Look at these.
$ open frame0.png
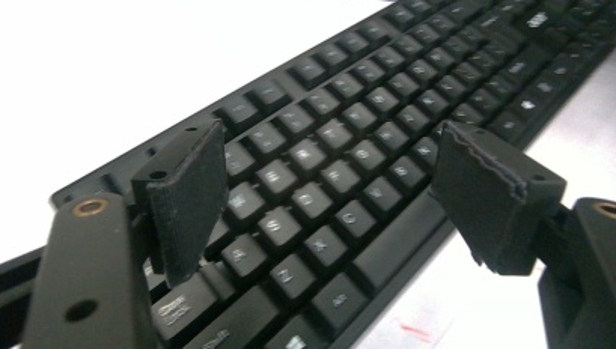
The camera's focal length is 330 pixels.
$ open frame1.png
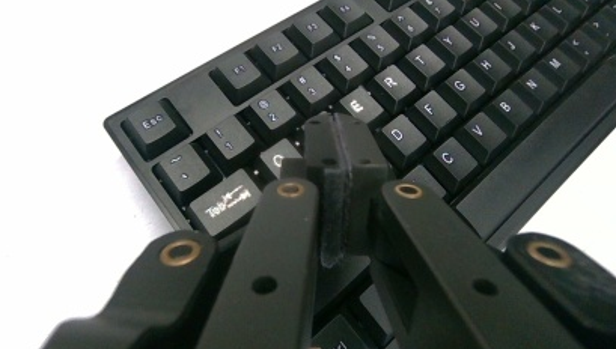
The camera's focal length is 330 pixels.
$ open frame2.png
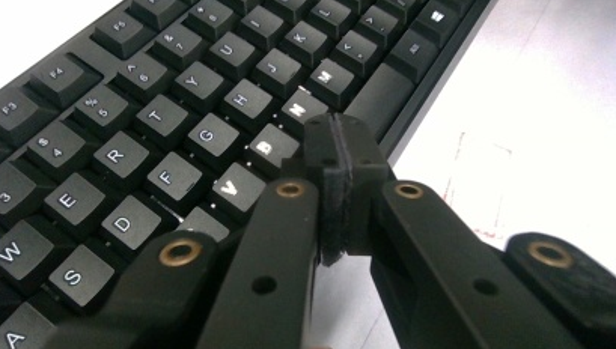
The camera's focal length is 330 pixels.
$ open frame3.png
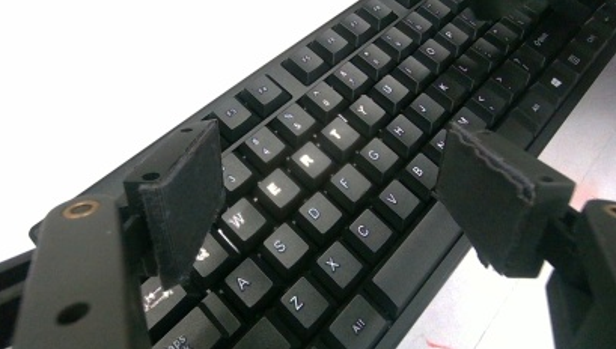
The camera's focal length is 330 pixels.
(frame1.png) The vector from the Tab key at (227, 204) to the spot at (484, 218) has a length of 3.5 inches.
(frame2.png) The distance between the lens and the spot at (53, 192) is 4.0 inches.
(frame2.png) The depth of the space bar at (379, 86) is 5.0 inches.
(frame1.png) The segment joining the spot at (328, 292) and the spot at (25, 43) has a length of 6.7 inches.
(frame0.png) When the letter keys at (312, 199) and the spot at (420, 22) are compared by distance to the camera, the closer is the letter keys at (312, 199).
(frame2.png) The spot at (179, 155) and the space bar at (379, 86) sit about 3.1 inches from each other.
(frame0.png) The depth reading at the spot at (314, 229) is 5.8 inches.
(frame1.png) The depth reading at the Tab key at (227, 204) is 4.2 inches.
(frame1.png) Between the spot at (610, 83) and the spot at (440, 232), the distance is 5.7 inches.
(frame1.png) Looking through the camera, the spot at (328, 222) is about 3.4 inches away.
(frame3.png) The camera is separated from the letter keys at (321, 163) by 5.5 inches.
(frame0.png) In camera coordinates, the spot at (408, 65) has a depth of 7.9 inches.
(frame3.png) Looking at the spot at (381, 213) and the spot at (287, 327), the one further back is the spot at (381, 213).
